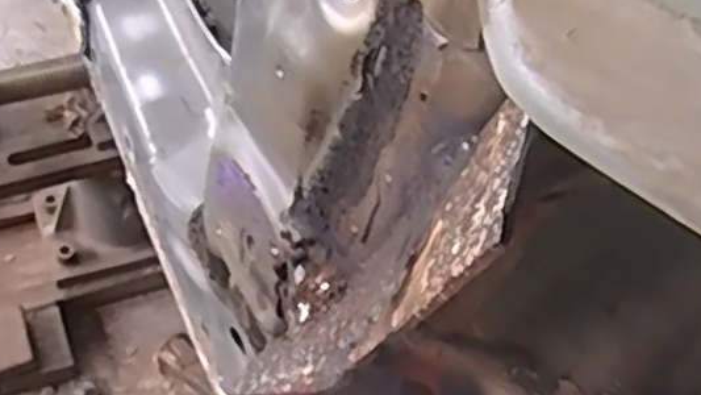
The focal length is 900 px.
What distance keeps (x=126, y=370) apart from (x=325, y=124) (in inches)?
31.24

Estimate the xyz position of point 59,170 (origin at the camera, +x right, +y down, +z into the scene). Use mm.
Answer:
(-294, -26, 885)

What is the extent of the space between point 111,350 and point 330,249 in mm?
771

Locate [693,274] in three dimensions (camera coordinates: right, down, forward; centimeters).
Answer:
(10.6, 2.4, 30.3)

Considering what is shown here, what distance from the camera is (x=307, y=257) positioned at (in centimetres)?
33.9

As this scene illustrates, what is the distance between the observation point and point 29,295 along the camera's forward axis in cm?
102.5

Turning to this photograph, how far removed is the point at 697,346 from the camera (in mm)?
313

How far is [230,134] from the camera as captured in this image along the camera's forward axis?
1.250ft

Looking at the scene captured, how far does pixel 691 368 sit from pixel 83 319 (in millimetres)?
852

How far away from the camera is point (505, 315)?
0.360m

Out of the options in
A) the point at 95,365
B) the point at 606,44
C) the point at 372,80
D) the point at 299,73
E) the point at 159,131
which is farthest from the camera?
the point at 95,365

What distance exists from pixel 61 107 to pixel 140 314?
28.4 cm

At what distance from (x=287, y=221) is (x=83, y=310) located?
30.41 inches

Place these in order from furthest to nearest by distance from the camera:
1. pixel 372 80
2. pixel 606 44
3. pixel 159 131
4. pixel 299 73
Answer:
pixel 159 131 > pixel 299 73 > pixel 372 80 > pixel 606 44

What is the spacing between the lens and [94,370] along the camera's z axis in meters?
1.017

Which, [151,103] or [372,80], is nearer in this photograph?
[372,80]

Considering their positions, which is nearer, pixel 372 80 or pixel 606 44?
pixel 606 44

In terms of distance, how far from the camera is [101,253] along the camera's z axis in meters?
1.070

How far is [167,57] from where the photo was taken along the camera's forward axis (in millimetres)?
681

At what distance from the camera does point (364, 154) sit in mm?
289

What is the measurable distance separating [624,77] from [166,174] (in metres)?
0.501

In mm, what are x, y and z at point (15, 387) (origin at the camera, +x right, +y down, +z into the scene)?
(-370, 210, 972)
